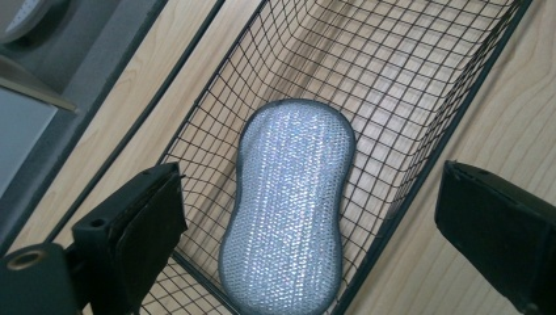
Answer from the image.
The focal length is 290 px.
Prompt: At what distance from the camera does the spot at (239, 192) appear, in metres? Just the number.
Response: 0.233

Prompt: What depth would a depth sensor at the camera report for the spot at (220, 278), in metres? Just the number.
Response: 0.224

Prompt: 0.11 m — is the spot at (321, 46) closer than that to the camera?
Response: no

